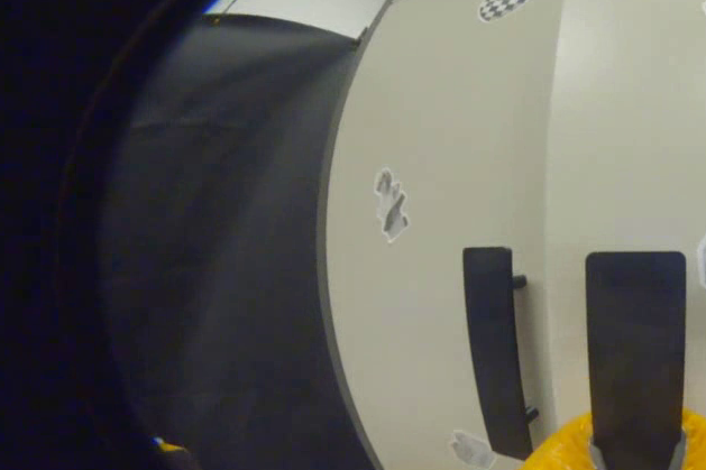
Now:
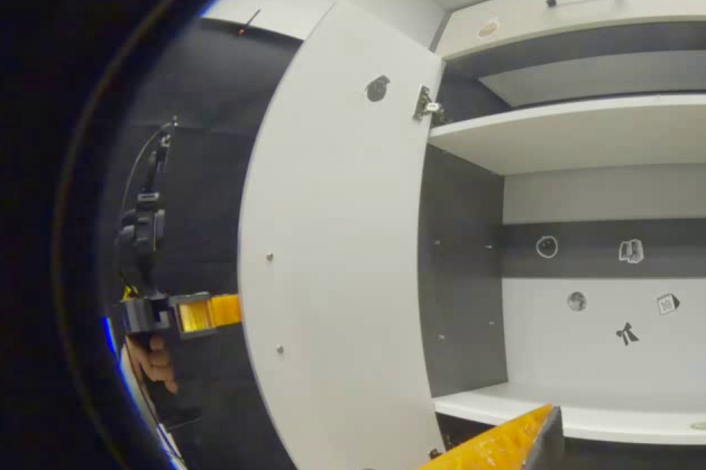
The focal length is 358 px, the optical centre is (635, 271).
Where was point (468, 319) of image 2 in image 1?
hidden
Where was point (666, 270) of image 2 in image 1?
out of view
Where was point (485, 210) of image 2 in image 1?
hidden
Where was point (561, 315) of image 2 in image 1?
hidden
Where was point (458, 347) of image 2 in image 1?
hidden
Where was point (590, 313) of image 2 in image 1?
hidden
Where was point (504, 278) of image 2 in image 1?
hidden
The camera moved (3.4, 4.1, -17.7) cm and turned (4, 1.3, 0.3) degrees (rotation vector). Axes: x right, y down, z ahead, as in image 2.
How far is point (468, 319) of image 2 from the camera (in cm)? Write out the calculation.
In image 1: hidden, so can't triangulate
Estimated depth ≈ 58.4 cm
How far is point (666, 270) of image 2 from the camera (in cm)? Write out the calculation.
In image 1: out of view, so can't triangulate
Estimated depth ≈ 66.8 cm
